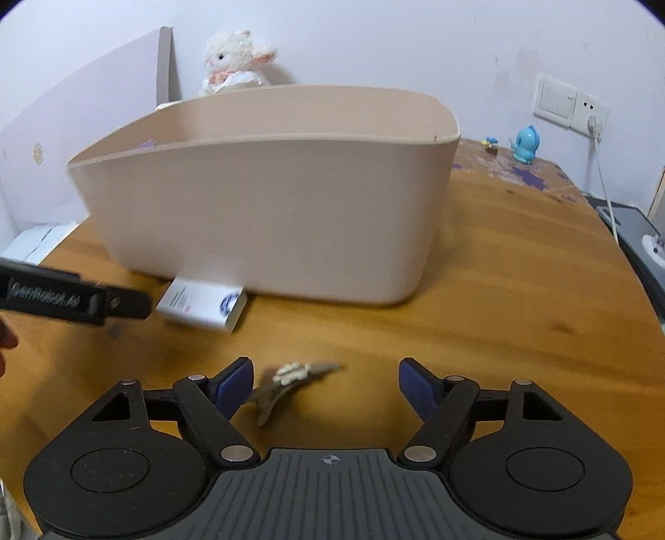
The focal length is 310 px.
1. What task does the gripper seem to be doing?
It seems to be picking up small items from the wooden table, perhaps to put them in the bin.
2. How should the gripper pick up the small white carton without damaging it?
Grip it gently by its sides.
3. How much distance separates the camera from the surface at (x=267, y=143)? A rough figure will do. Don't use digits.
twelve centimetres
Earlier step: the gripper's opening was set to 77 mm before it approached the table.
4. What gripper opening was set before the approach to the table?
The gripper opening was set to 77 mm.
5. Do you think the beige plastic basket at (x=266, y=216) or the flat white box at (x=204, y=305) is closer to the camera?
the beige plastic basket
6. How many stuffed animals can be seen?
There is one stuffed animal.
